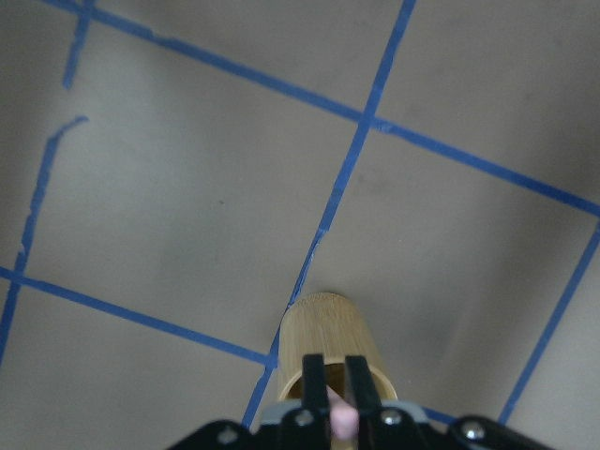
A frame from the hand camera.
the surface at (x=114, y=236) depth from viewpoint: 39 cm
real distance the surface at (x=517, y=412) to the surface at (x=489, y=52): 34 cm
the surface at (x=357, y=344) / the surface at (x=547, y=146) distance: 24 cm
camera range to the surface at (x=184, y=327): 41 cm
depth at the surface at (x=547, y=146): 38 cm
